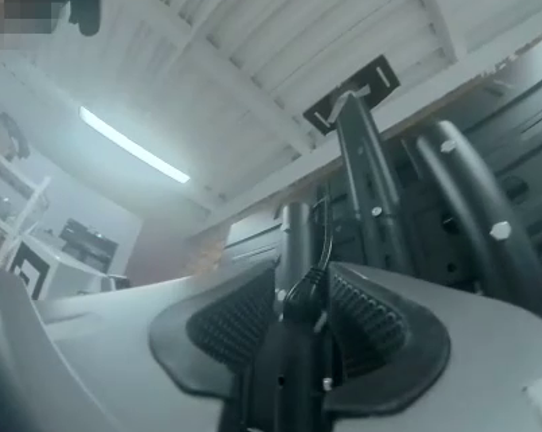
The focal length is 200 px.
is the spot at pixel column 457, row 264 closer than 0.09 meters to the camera No
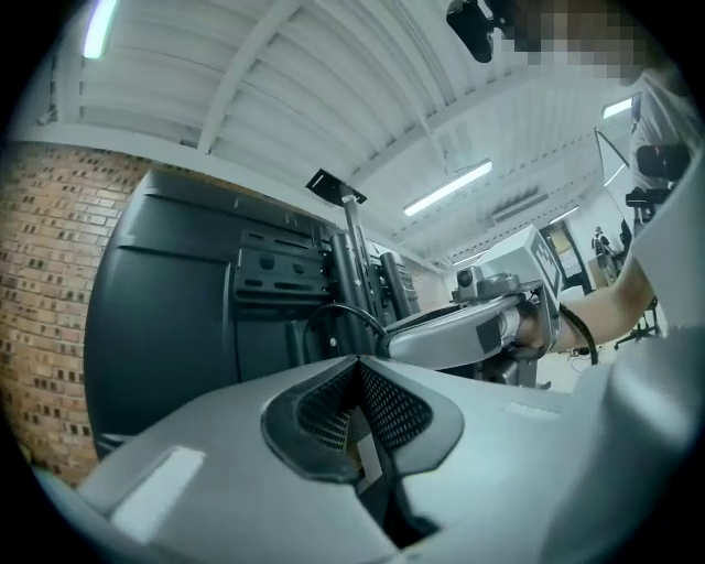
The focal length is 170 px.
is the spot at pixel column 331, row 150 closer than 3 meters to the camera Yes
